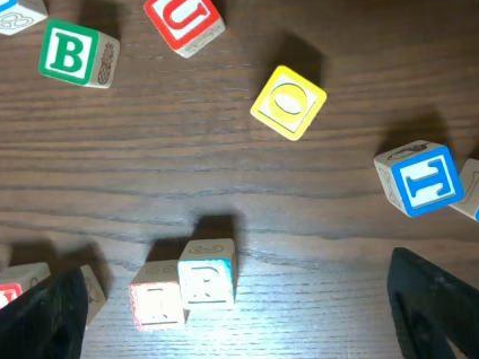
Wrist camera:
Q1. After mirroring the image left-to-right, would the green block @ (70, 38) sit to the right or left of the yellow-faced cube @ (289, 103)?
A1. right

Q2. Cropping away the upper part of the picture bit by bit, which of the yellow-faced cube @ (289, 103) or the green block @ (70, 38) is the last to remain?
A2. the yellow-faced cube

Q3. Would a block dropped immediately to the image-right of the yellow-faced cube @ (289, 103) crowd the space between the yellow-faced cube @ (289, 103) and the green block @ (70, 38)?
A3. no

